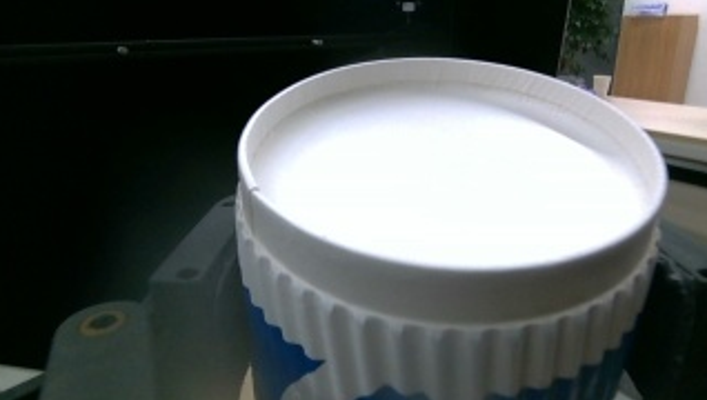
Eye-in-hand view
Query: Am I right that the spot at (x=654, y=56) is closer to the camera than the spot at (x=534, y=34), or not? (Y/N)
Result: N
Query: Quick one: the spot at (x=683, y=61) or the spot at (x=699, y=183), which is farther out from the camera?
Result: the spot at (x=683, y=61)
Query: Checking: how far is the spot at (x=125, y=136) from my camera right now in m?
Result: 1.15 meters
